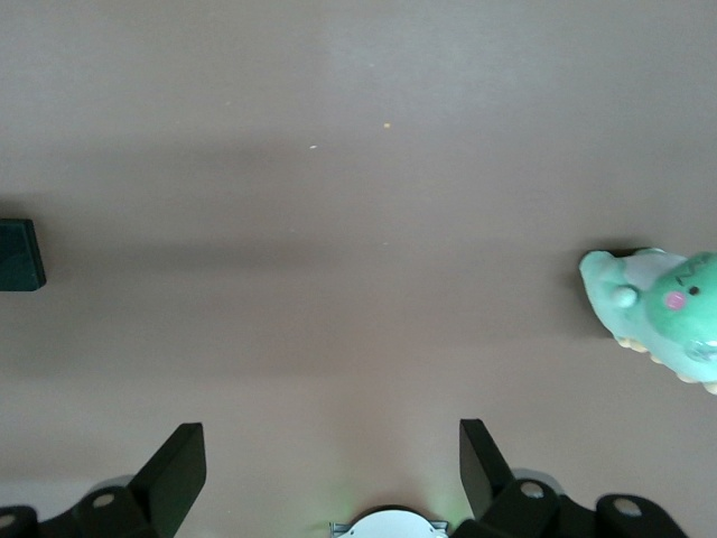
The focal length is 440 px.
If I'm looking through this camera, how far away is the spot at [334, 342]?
Estimated at 55.9 centimeters.

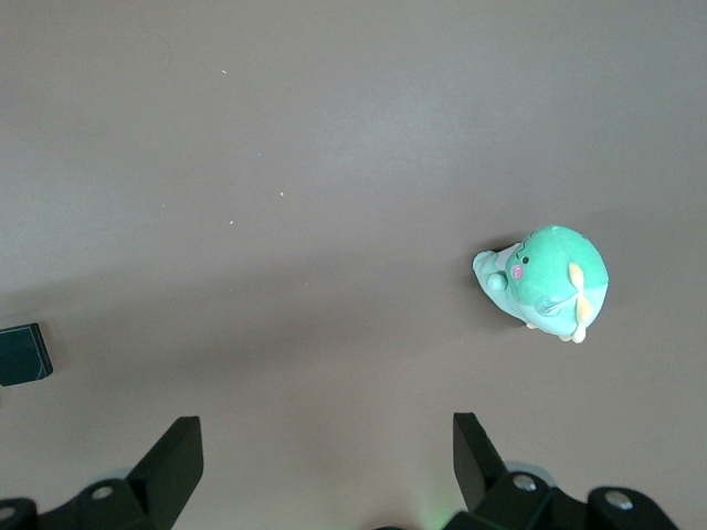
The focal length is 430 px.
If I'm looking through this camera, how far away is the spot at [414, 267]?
Estimated at 62.0 centimeters.

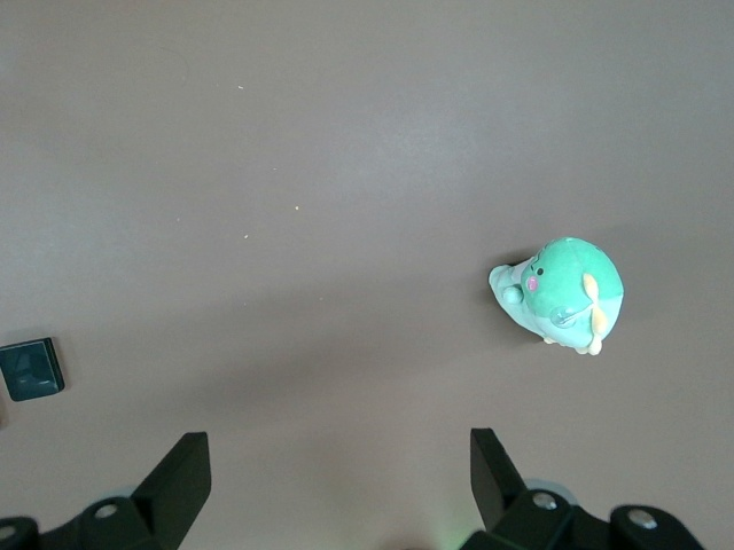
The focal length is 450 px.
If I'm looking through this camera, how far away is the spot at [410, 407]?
Estimated at 66.7 centimeters.

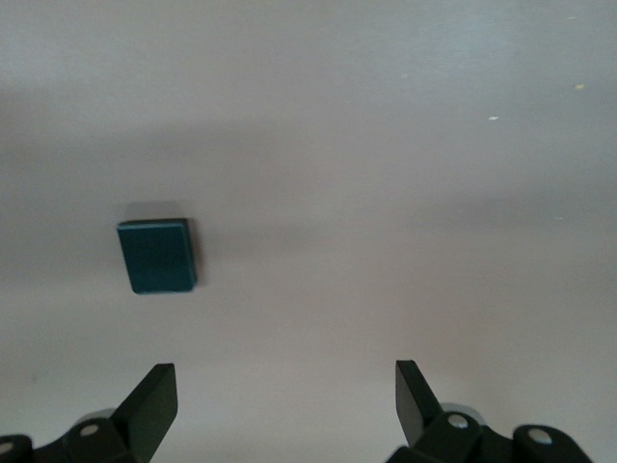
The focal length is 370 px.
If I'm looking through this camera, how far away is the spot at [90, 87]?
Estimated at 35.1 centimeters.

